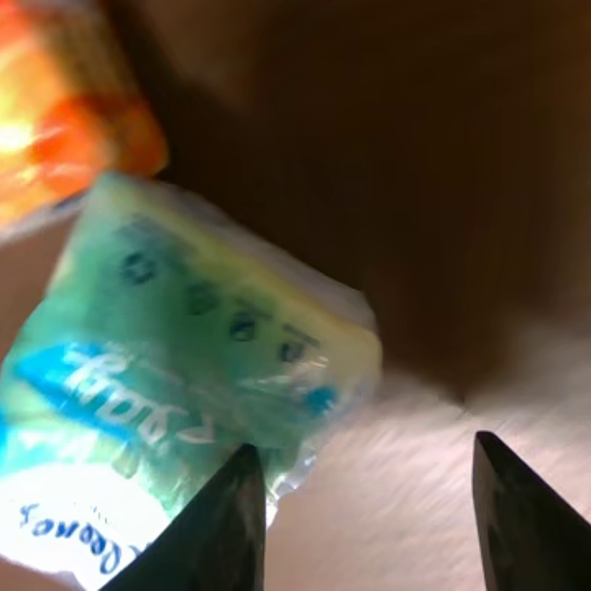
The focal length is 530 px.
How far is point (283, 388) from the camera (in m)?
0.089
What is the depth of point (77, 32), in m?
0.087
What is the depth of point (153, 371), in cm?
8.6
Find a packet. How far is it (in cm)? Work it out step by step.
Location: (197, 350)
Opposite edges: (16, 342), (299, 484)
Span in the image = √((299 − 16)² + (484 − 342)²) = 317 px
Physical span ≈ 5.4 cm
Distance from the camera = focal length × physical span ÷ span in the image = 530 × 5.4 ÷ 317 = 9.0 cm
